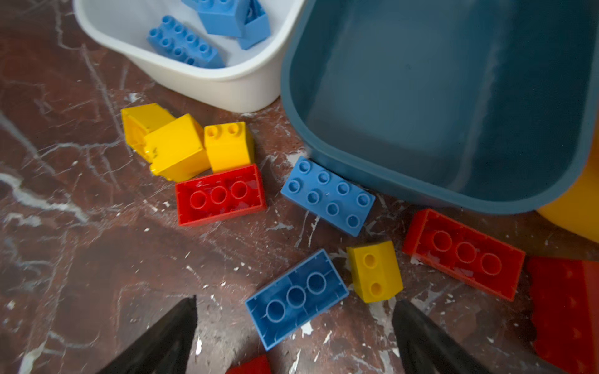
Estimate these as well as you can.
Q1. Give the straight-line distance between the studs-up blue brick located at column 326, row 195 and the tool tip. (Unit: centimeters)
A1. About 8.1 cm straight-line.

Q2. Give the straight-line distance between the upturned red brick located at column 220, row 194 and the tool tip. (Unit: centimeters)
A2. About 10.1 cm straight-line.

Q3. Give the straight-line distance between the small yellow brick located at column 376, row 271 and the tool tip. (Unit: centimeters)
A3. About 6.7 cm straight-line.

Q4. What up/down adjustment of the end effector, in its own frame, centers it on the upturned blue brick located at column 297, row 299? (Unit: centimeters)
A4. It's 4.1 cm down.

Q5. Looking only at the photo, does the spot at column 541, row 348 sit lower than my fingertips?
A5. Yes.

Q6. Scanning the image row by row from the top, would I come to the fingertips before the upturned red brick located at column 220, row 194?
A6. No.

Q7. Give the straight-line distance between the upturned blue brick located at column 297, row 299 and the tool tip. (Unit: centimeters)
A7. About 5.4 cm straight-line.

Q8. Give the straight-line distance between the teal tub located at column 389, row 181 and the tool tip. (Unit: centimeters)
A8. About 7.5 cm straight-line.

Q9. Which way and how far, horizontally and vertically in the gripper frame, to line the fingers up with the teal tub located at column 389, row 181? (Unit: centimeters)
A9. You'd move 5.0 cm right and 4.2 cm up.

